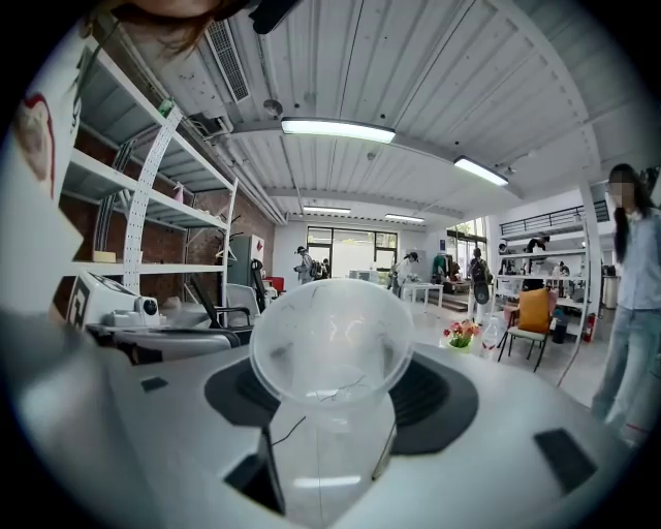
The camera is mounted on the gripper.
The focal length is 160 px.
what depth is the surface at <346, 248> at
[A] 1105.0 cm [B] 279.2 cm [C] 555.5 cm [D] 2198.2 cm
[C] 555.5 cm
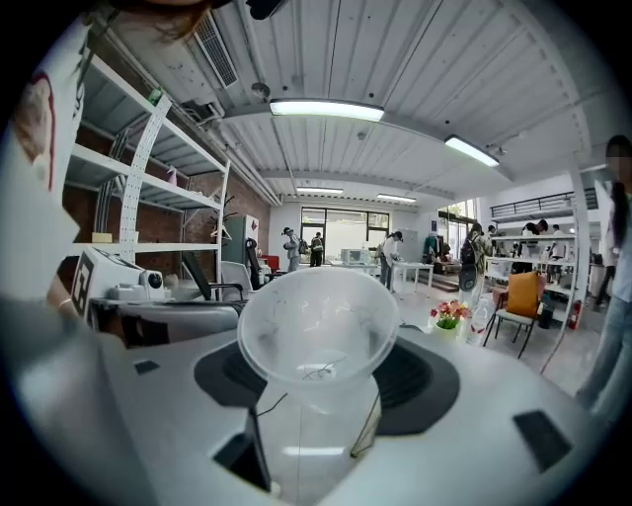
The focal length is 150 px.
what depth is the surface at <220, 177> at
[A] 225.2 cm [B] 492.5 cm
[A] 225.2 cm
